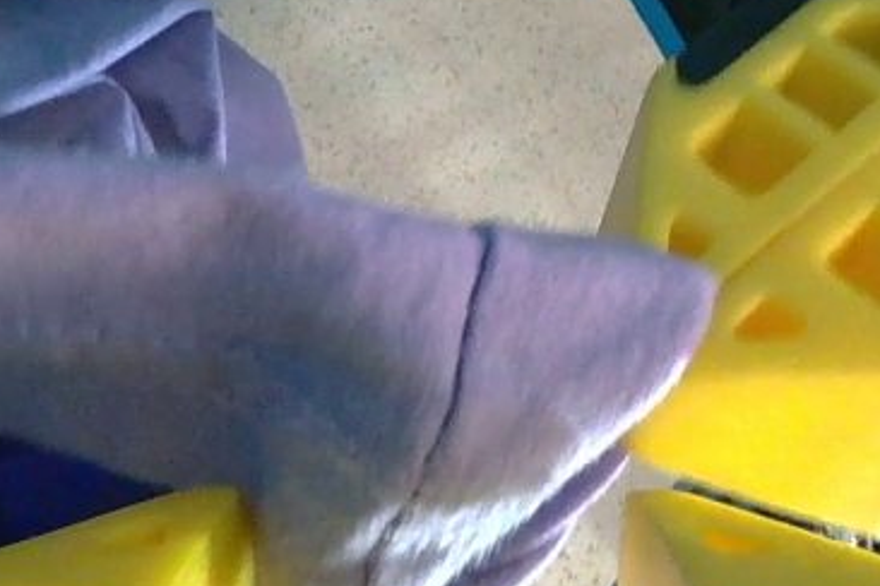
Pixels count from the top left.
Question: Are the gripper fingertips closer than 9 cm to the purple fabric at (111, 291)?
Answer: Yes

